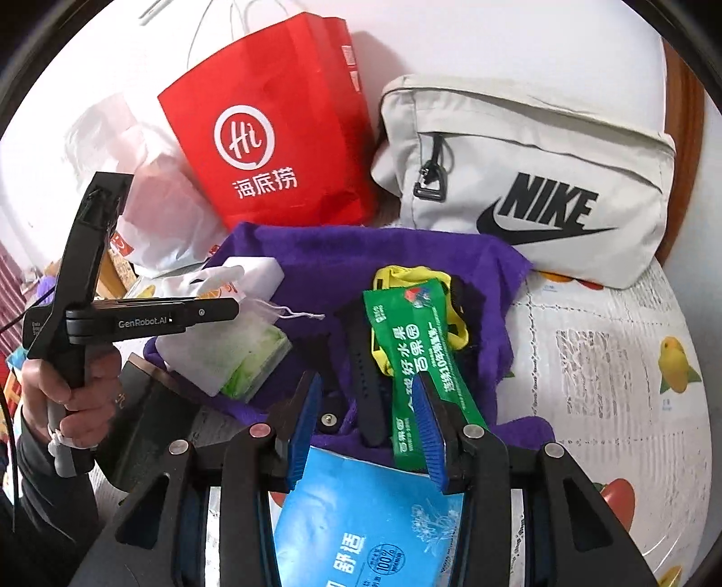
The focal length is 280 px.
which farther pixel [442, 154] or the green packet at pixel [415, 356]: Pixel [442, 154].
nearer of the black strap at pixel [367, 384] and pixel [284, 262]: The black strap at pixel [367, 384].
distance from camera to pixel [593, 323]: 19.4 centimetres.
